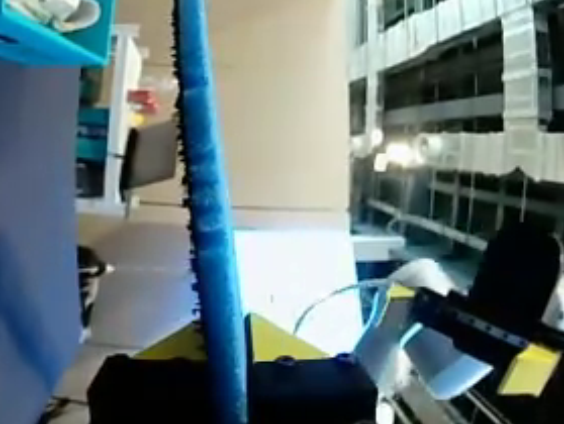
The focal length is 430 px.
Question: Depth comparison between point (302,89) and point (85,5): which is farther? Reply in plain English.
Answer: For point (302,89) versus point (85,5), the deeper object is point (302,89).

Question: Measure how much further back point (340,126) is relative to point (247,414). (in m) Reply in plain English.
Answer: With point (247,414) set to zero depth, point (340,126) sits at 2.43 m.

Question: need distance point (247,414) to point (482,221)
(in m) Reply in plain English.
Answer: The distance of point (247,414) from point (482,221) is about 6.63 m.

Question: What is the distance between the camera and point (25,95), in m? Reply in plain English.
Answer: Point (25,95) sits 0.57 m from the camera.

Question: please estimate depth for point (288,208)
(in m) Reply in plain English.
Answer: From the lens, point (288,208) is about 2.43 m away.

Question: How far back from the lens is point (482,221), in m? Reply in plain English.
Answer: From the look of it, point (482,221) is 5.97 m from the camera.

